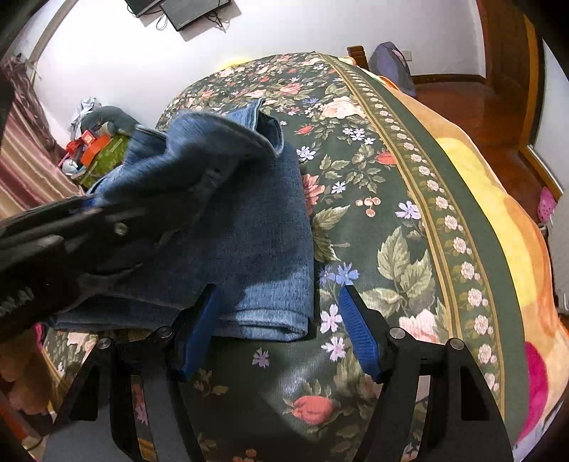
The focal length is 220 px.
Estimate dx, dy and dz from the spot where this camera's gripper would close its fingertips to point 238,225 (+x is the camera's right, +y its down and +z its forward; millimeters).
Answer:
(-25, -43, 1)

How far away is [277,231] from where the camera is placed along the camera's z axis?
0.129 meters

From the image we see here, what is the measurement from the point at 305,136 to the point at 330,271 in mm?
180

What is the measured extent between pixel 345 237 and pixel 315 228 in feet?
0.081

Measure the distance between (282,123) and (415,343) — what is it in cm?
29.3

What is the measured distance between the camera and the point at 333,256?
0.139m

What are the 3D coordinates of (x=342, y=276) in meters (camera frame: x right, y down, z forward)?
(0.039, 0.025, 0.128)

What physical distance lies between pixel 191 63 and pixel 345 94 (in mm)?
1459

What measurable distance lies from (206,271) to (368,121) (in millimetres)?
231

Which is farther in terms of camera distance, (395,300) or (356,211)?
(356,211)

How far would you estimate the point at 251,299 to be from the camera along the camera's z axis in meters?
0.114

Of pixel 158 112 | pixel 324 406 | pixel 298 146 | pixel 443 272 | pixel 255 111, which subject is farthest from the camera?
pixel 158 112

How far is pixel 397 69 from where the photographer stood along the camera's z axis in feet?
3.034

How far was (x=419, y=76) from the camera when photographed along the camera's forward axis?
1112 millimetres

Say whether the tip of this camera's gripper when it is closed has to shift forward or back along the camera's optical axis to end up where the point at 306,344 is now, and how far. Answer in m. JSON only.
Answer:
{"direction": "back", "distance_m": 0.022}

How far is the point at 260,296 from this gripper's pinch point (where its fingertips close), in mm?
19

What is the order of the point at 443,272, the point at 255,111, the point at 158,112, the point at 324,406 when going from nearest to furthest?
the point at 324,406 → the point at 443,272 → the point at 255,111 → the point at 158,112

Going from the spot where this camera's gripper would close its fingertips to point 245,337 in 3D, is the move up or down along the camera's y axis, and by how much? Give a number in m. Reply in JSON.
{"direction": "down", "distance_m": 0.020}

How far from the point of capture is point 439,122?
7.84 inches

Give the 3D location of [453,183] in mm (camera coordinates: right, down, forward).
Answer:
(147, -44, 136)

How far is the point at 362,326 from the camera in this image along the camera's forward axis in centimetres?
7.9

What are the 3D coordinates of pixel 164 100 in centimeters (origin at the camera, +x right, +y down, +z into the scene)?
(-86.4, -102.4, 127.0)

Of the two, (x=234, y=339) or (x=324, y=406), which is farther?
(x=234, y=339)

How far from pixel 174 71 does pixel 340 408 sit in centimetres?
178.2

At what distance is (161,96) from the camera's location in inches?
48.80

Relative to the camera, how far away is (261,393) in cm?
9.2
